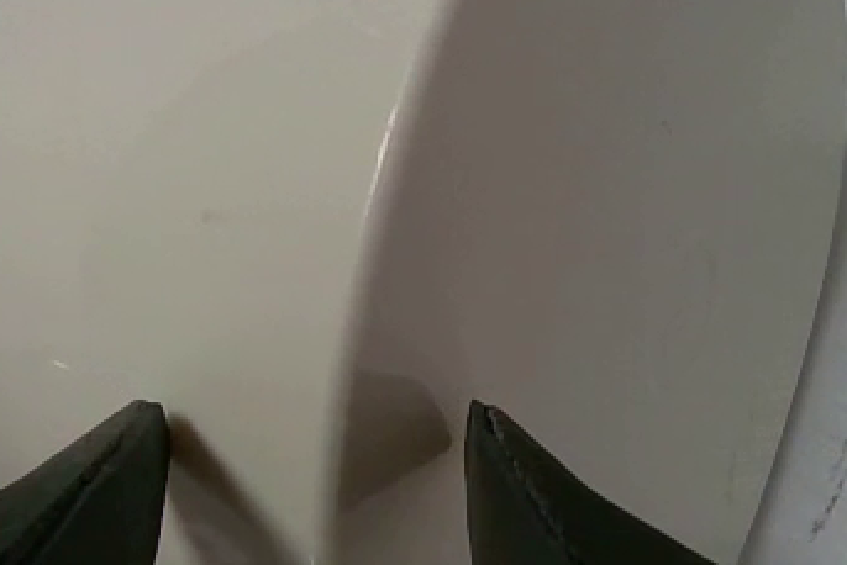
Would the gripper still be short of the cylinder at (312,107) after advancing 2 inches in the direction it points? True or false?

false

